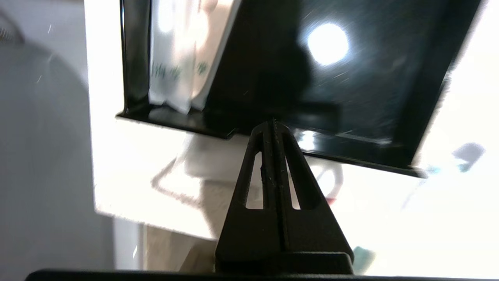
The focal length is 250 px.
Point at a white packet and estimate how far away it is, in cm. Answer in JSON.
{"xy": [174, 13], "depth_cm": 19.2}
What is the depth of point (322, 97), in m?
0.20
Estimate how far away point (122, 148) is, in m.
0.24
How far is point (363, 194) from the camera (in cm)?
21.6
